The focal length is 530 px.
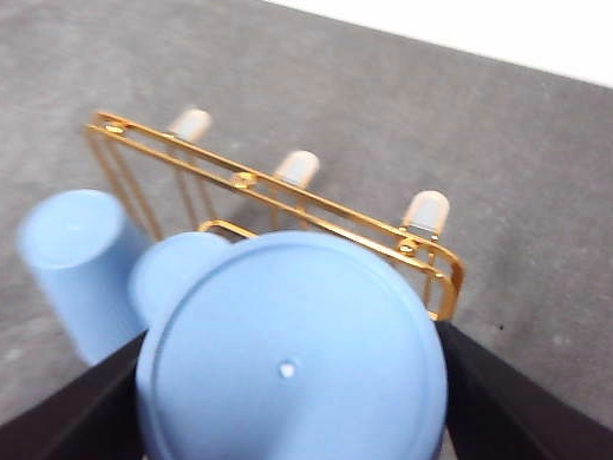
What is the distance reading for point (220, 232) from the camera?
1.551 ft

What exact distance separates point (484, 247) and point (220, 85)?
0.333 meters

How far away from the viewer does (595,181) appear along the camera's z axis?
459mm

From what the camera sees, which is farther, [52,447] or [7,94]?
[7,94]

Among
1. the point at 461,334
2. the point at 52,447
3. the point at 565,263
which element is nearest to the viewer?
the point at 52,447

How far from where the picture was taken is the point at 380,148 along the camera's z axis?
0.508 m

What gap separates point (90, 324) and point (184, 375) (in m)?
0.248

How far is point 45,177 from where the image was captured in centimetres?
53.1

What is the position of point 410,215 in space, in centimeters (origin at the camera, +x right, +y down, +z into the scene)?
(5.6, -0.8, 28.7)

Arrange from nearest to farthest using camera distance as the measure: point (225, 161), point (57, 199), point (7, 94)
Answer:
point (225, 161) < point (57, 199) < point (7, 94)

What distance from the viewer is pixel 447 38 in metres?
0.583

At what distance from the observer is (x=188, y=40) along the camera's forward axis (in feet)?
2.095

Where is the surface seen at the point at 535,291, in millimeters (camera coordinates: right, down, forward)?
(172, 47, 407)

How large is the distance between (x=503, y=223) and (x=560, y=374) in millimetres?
128

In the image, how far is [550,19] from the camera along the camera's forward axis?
0.511 metres

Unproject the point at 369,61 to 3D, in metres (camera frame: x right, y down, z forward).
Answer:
(0.069, -0.185, 0.582)

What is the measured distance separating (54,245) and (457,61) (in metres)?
0.448

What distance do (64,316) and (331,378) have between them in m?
0.273

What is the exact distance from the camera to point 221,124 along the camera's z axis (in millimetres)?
551

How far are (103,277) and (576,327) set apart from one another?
0.322 metres

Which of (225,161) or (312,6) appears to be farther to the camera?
(312,6)

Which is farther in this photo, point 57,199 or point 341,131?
point 341,131

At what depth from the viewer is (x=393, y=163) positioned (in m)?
0.495
